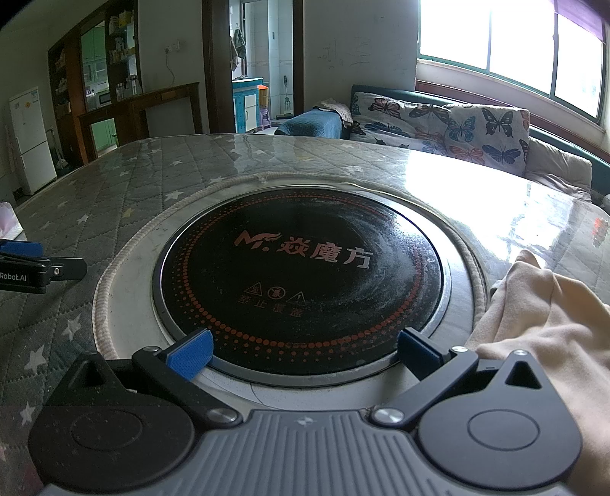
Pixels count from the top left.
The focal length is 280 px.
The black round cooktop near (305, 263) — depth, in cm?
I'd estimate 20.7 cm.
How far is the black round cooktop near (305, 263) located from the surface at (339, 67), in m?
Roughly 1.922 m.
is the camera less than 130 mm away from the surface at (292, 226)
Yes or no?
no
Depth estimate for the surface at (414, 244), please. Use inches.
8.9 in from the camera.
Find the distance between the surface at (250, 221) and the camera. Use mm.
255 mm, roughly.
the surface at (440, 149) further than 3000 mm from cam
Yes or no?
no
